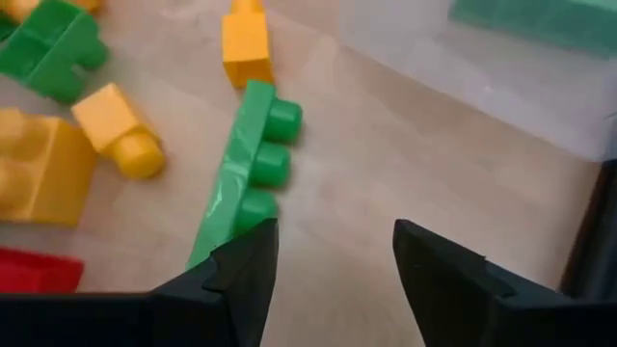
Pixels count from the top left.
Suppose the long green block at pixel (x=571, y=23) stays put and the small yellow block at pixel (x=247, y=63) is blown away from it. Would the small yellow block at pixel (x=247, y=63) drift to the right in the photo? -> no
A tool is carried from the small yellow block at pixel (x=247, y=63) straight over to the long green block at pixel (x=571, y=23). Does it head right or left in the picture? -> right
